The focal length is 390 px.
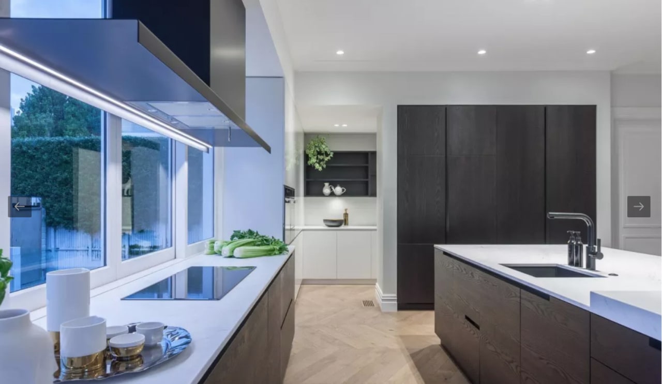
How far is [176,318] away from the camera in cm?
118

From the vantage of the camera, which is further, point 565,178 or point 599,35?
point 565,178

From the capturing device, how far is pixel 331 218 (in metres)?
6.30

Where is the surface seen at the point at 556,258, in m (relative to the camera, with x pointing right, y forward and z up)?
(1.40, 2.40, -0.41)

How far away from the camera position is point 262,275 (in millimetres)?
1904

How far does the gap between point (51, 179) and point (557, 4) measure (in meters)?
3.44

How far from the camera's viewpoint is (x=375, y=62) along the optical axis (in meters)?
4.22

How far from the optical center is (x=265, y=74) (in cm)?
334

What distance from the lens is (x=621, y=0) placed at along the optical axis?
9.53 ft

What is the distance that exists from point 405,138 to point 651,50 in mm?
2586

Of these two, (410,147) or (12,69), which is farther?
(410,147)

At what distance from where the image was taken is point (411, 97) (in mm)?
4418

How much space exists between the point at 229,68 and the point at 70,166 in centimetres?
79

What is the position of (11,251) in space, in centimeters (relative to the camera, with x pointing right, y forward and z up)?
(-97, 117, -18)

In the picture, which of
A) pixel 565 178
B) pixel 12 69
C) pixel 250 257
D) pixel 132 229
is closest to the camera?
pixel 12 69

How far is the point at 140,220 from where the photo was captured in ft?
7.14

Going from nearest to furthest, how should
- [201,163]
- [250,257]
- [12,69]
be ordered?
[12,69] → [250,257] → [201,163]

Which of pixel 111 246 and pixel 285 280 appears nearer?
pixel 111 246

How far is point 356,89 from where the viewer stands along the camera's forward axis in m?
4.45

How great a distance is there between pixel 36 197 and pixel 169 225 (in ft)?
4.32

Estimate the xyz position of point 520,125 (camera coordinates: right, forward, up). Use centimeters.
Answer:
(213, 436, 75)

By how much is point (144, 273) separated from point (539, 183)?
13.3 feet

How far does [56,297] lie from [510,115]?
451 centimetres
